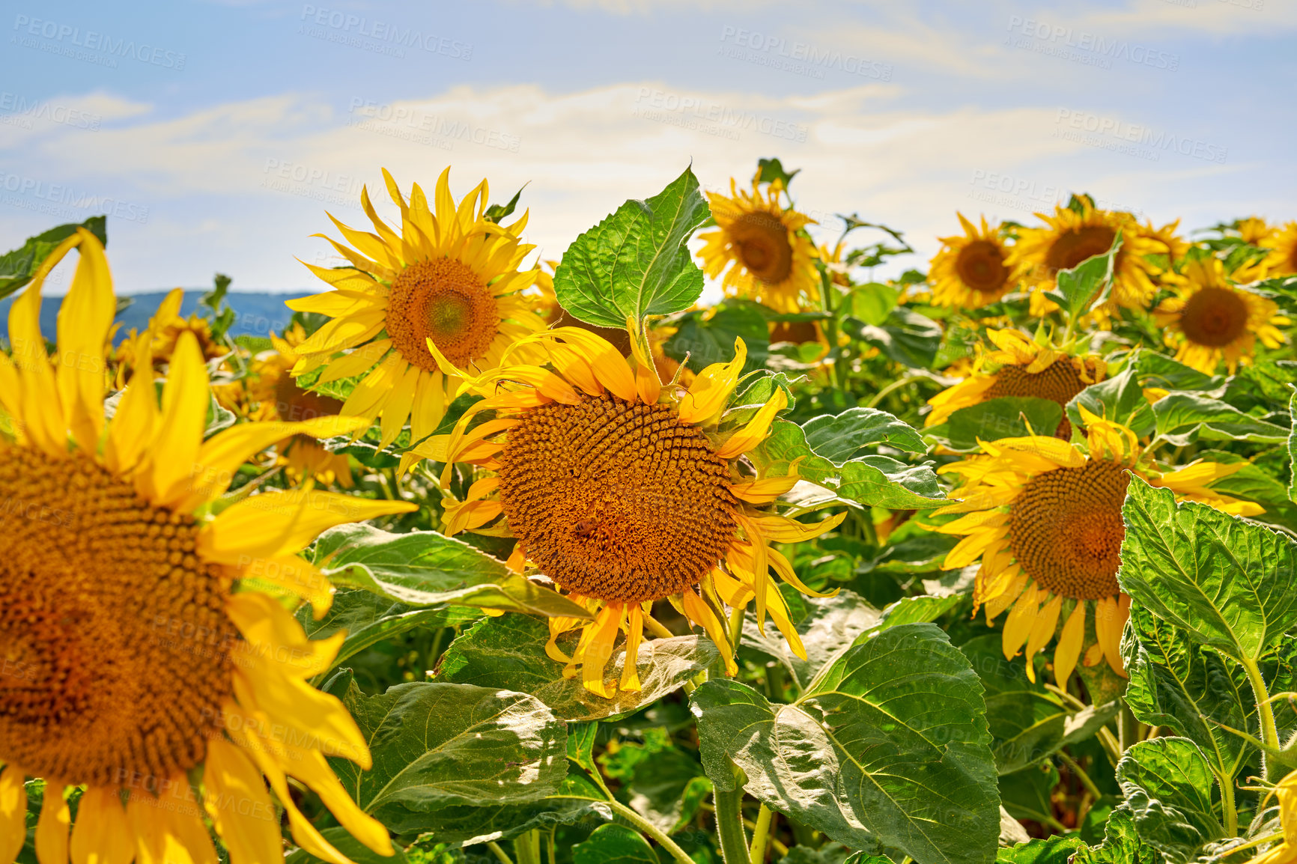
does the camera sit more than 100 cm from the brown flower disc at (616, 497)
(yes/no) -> No
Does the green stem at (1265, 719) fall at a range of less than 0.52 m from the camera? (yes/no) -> No
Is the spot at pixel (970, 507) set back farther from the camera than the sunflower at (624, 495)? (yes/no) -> Yes
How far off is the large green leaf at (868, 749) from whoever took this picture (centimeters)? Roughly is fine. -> Roughly 73 cm from the viewpoint.
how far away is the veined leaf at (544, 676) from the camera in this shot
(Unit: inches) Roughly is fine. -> Looks like 31 in.
